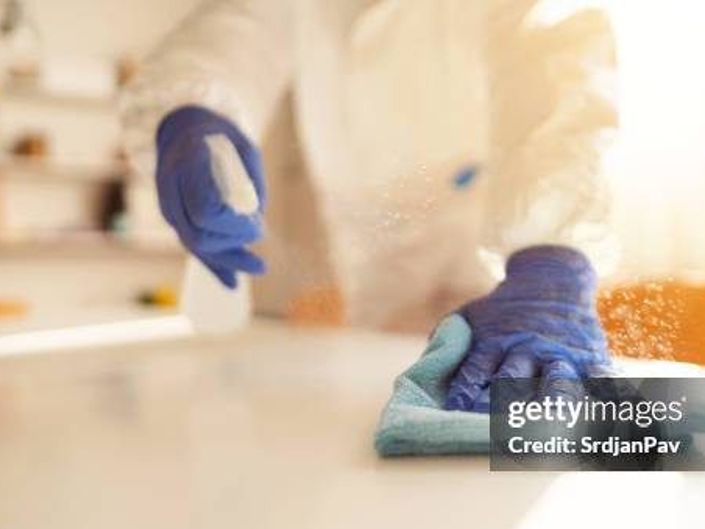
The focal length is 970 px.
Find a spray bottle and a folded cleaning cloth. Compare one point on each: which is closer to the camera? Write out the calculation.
Spray bottle: at (198, 276), depth ≈ 110.5 cm
Folded cleaning cloth: at (459, 426), depth ≈ 66.6 cm
Comparison: 66.6 < 110.5
Answer: folded cleaning cloth
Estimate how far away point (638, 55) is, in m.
0.63
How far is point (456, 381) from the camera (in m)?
0.69
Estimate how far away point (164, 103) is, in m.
1.02
